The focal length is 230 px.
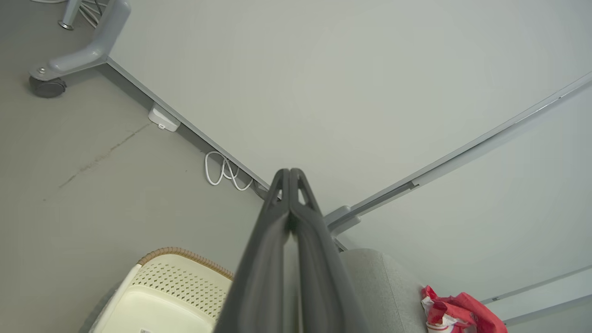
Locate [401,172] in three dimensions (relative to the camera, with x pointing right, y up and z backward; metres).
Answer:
(0.375, -0.046, -0.807)

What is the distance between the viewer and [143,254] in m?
0.490

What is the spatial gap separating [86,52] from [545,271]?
2.107 meters

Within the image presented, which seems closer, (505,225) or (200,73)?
(200,73)

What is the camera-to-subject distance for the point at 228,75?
0.639 meters

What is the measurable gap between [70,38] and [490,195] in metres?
1.525

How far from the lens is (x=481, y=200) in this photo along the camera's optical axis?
85.6cm

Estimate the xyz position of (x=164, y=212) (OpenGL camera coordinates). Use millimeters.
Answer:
(-344, -137, -581)

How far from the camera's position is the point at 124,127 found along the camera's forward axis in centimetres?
62.5

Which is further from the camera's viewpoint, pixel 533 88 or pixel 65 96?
pixel 533 88

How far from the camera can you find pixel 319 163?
800 millimetres

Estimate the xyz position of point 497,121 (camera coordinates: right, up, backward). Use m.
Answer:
(0.625, 0.118, -0.681)

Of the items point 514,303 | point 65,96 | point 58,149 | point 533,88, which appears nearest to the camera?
point 58,149

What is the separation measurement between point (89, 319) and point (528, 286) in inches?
73.34

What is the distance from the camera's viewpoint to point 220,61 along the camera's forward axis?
24.29 inches

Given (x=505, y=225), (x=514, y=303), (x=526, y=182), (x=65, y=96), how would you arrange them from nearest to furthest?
1. (x=65, y=96)
2. (x=526, y=182)
3. (x=505, y=225)
4. (x=514, y=303)

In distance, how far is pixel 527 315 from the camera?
1049mm

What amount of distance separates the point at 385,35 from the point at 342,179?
476 millimetres

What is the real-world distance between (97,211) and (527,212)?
142.5 cm

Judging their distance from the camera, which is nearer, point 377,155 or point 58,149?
point 58,149

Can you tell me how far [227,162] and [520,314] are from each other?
1.625 metres

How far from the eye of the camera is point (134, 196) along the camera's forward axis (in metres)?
0.546

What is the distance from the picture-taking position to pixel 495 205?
34.00 inches
